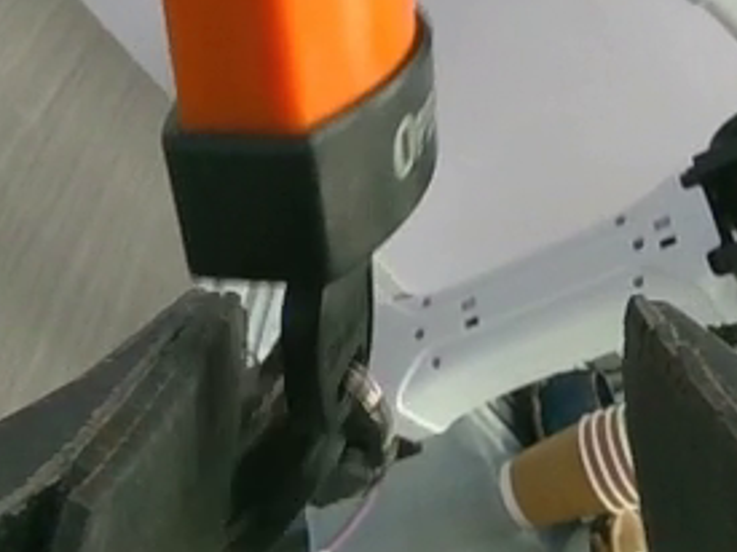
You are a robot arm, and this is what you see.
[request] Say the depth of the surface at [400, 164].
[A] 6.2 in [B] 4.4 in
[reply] B
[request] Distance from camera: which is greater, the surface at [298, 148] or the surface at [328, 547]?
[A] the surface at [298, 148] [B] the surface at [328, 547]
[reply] B
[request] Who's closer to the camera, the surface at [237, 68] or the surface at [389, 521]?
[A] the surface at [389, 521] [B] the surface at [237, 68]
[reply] B
